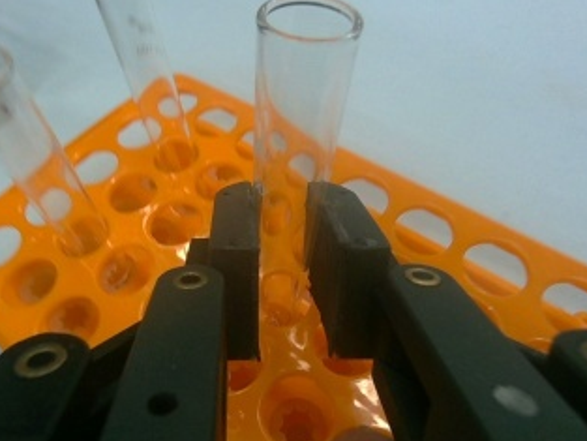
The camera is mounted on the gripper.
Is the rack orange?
Yes, the rack is bright orange.
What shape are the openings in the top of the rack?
They're round holes, looking oval at this angle.
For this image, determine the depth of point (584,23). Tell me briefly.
The depth of point (584,23) is 10.9 inches.
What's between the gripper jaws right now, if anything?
A clear, open-topped glass tube is between the jaws.
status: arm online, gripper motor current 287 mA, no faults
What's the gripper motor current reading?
287 mA
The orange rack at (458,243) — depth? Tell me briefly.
The orange rack at (458,243) lies at roughly 5.1 inches from the camera.
